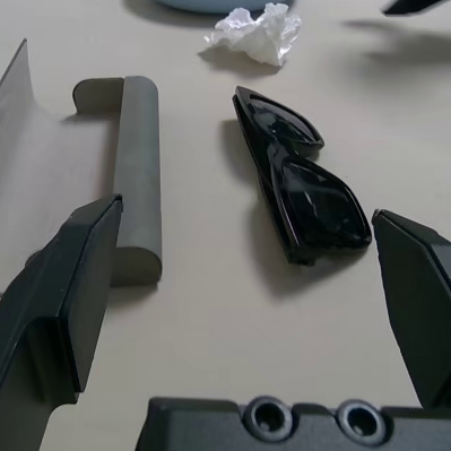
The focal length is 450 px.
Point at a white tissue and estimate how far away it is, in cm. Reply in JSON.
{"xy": [266, 37], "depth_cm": 35.7}
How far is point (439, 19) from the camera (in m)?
0.455
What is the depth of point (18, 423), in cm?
7.3
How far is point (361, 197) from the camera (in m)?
0.257
